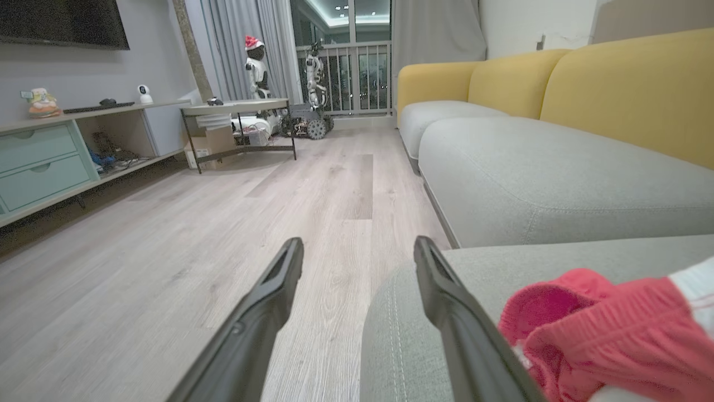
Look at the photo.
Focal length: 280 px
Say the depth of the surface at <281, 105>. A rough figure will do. Approximately 80 inches.
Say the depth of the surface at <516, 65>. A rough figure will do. Approximately 66 inches.
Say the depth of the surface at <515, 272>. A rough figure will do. Approximately 13 inches.
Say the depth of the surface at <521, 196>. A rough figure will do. Approximately 22 inches.
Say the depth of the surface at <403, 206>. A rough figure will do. Approximately 53 inches.
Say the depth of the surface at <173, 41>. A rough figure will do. Approximately 99 inches.
